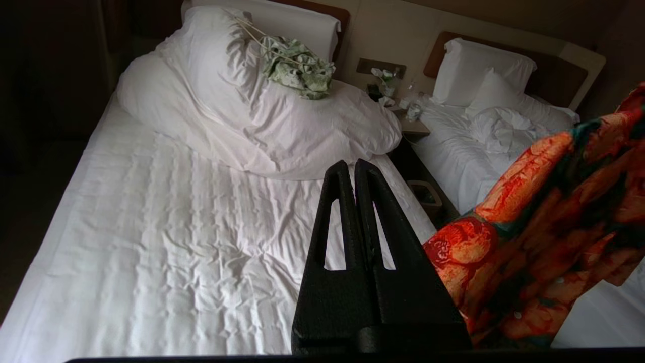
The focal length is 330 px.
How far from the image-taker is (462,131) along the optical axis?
1.903 meters

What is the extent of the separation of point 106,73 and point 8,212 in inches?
31.01

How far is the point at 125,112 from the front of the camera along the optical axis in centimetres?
123.1

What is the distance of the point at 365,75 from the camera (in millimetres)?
2113

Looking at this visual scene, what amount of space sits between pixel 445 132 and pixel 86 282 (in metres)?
1.790

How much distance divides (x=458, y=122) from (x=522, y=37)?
94.3cm

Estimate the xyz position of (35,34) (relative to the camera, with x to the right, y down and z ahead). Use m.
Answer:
(-1.310, -0.694, 1.475)

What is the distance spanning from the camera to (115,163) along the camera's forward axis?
103.6 cm

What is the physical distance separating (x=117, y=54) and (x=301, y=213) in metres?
1.048

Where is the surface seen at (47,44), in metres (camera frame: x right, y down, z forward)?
(-1.289, -0.667, 1.515)

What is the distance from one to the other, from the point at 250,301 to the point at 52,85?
1659mm

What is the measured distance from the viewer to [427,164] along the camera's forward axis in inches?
78.98

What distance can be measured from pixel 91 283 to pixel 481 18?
245.1 cm

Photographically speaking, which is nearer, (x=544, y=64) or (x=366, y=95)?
(x=366, y=95)

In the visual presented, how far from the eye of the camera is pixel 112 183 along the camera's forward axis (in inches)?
38.32

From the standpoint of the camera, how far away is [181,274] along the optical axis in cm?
80.4

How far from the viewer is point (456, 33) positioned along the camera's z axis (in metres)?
2.126

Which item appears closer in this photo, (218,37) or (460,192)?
(218,37)

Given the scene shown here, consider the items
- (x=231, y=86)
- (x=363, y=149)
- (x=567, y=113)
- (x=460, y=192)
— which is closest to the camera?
(x=231, y=86)

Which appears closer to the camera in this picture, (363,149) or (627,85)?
(363,149)

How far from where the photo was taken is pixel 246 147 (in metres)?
1.118

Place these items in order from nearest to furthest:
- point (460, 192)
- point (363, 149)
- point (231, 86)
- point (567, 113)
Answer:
point (231, 86), point (363, 149), point (460, 192), point (567, 113)

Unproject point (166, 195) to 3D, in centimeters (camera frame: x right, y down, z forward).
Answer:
(-47.7, 2.6, 99.1)
